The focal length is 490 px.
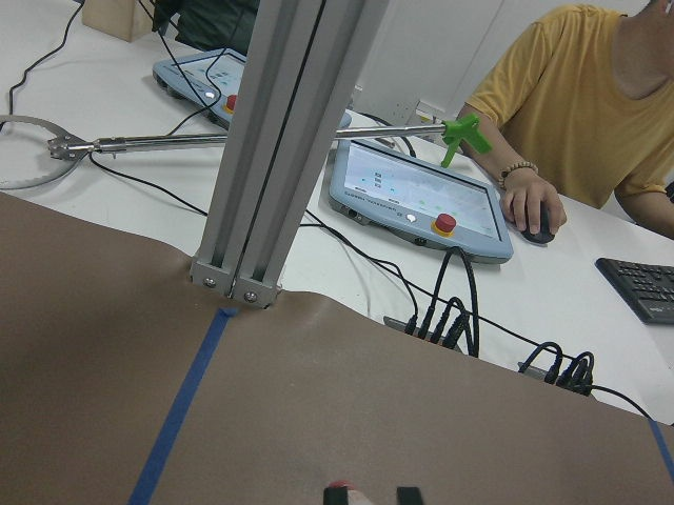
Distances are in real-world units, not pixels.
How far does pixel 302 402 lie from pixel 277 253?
0.107 m

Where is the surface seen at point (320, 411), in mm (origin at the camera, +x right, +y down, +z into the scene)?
(-11, 109, 339)

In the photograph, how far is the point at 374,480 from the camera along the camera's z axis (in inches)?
12.40

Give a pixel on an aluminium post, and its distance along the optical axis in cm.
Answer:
[279, 147], 30.4 cm

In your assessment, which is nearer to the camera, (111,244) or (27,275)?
(27,275)

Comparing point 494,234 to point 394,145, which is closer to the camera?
point 494,234

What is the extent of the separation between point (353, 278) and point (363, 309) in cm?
5.3

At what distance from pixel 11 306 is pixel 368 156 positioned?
61.0 centimetres

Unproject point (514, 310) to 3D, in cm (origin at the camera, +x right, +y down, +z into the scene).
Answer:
(25.2, 8.0, 69.5)

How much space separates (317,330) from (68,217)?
218mm

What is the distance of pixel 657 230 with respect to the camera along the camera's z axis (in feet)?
3.936

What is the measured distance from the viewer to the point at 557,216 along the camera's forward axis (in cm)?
85.8

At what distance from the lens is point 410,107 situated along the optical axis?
7.361 feet

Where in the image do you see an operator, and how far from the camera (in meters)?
(590,95), 1.057 meters

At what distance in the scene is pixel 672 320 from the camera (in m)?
0.804

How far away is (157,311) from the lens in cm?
35.2

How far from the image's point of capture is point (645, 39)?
3.106 feet

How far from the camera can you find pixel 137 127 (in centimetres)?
71.0

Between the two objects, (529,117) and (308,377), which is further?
(529,117)
